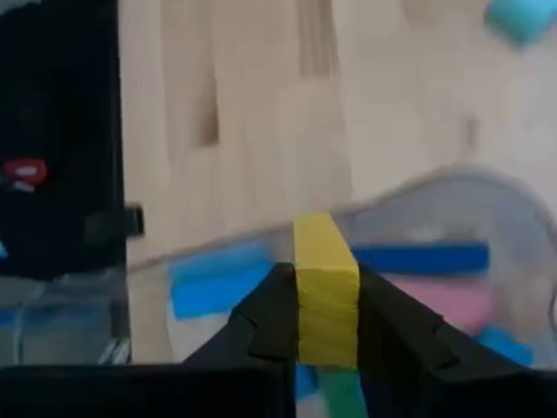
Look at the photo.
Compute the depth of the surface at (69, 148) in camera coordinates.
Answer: It's roughly 22.7 in from the lens.
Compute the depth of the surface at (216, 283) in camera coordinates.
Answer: It's roughly 10.9 in from the lens.
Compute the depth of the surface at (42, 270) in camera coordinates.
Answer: It's roughly 25.7 in from the lens.
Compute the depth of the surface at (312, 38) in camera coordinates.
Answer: It's roughly 11.1 in from the lens.
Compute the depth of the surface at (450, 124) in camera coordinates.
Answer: It's roughly 9.5 in from the lens.
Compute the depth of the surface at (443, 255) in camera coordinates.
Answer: It's roughly 8.3 in from the lens.
